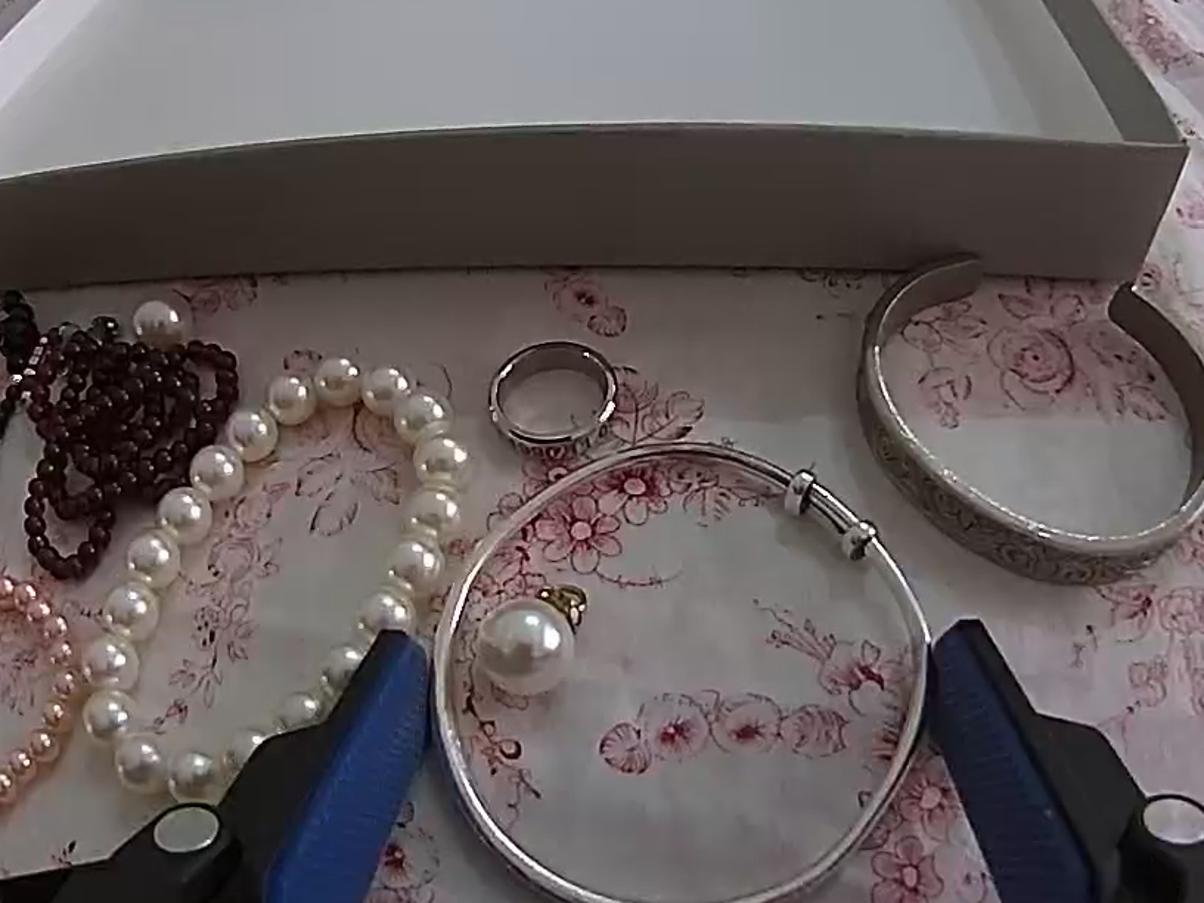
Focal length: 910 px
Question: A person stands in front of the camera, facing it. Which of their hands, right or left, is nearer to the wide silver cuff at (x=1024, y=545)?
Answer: left

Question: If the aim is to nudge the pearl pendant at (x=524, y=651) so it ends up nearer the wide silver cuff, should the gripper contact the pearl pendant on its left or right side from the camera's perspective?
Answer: left

